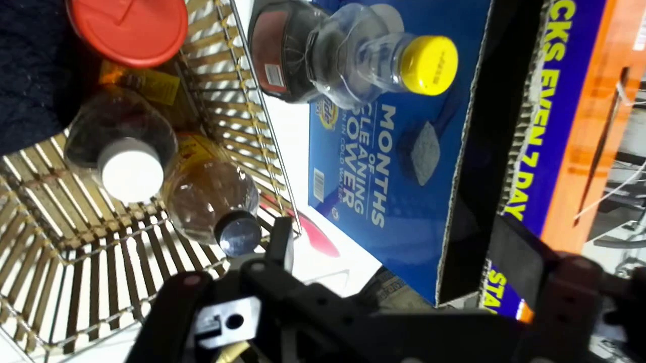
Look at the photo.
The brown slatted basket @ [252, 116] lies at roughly 13 inches from the camera.
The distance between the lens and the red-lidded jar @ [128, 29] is 9 inches.
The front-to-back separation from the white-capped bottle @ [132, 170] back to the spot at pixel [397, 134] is 5 inches.
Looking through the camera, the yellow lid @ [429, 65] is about 9 inches away.
